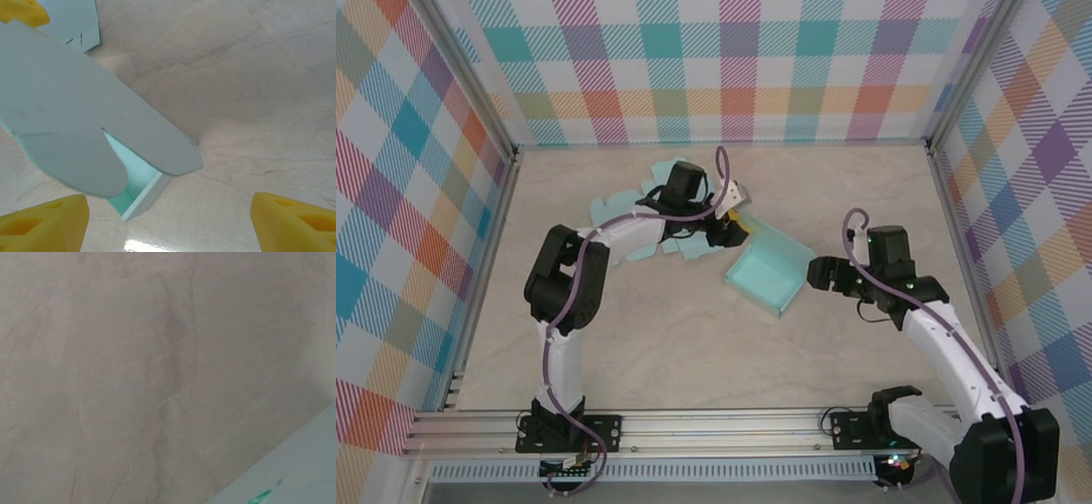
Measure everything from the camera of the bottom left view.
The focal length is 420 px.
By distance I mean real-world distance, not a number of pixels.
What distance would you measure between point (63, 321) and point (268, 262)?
152mm

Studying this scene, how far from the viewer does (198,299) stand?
276 millimetres

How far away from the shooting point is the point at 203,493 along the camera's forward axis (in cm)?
20.7

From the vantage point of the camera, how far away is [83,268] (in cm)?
27.5

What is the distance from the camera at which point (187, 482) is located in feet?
0.685

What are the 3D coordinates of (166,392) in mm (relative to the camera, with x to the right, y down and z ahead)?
(-1, 8, 234)

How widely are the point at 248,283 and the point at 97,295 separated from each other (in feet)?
0.336

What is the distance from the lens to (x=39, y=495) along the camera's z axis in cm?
19.3

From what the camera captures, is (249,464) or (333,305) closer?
(249,464)

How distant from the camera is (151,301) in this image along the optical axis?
26.9 cm

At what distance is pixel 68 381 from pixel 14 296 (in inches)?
2.77

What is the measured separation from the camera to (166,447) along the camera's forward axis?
217 mm

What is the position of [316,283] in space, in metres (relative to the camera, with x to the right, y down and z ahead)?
(0.103, -0.065, 0.301)

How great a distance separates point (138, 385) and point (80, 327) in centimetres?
5.2

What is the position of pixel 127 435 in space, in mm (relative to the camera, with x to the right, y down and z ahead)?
(-21, 30, 217)

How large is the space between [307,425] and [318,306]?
9.4cm

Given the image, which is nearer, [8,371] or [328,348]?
[8,371]

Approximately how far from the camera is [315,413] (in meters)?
0.243

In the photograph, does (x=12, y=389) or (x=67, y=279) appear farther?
(x=67, y=279)

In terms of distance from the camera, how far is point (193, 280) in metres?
0.284

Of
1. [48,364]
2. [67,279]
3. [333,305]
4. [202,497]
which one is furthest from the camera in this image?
[333,305]

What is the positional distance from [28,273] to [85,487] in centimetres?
14.6

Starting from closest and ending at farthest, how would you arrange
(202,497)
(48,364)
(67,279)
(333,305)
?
1. (202,497)
2. (48,364)
3. (67,279)
4. (333,305)
